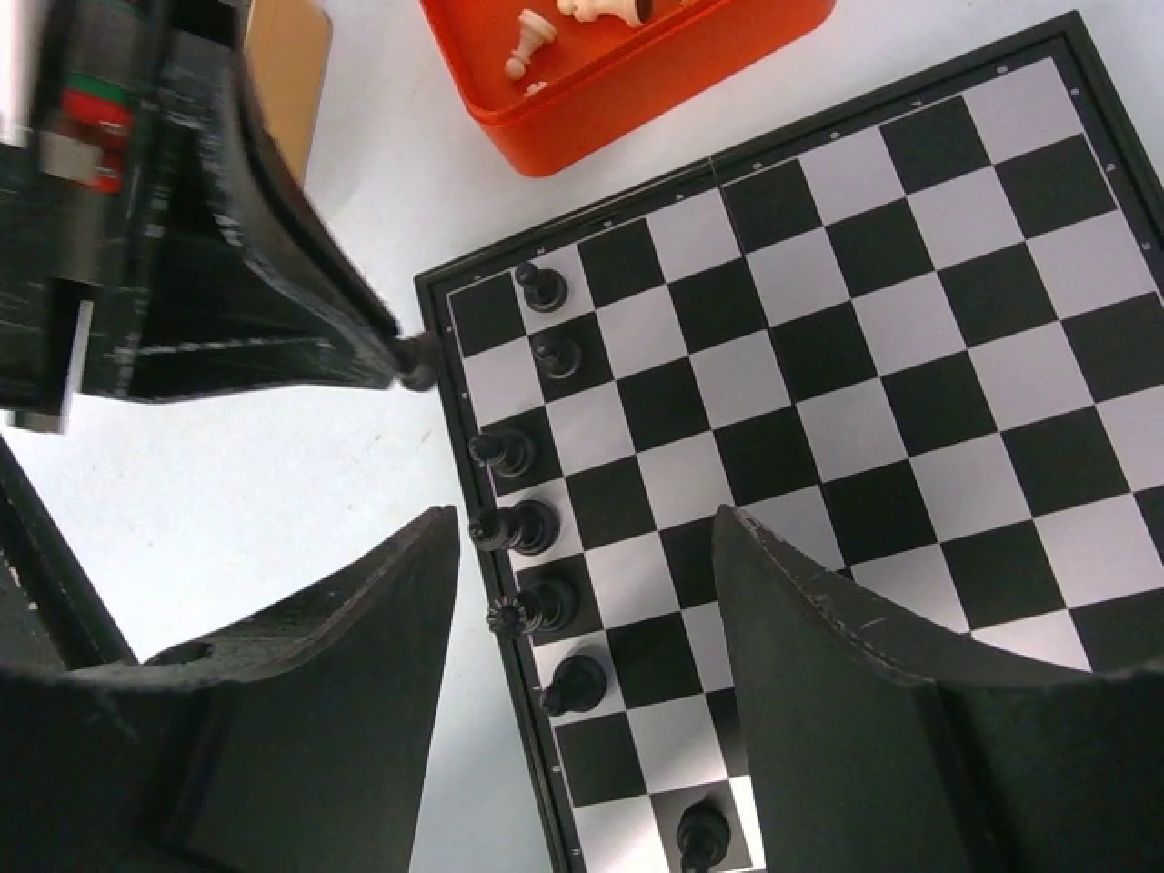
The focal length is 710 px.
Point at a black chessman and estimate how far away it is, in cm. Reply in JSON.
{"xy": [704, 832], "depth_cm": 29.0}
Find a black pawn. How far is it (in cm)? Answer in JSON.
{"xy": [575, 690], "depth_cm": 29.3}
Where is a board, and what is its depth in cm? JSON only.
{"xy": [870, 328], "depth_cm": 29.7}
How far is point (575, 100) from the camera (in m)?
0.323
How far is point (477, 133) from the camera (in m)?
0.387
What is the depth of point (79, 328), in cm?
16.0
